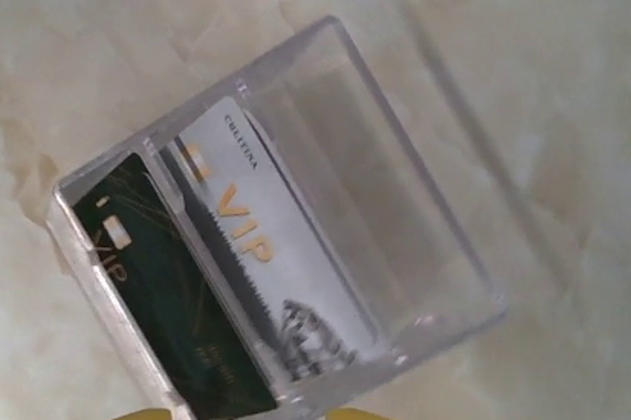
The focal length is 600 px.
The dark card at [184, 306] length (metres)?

About 0.092 m.

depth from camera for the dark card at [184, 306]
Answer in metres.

About 0.198 m.

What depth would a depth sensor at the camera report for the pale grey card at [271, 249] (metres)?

About 0.188 m.

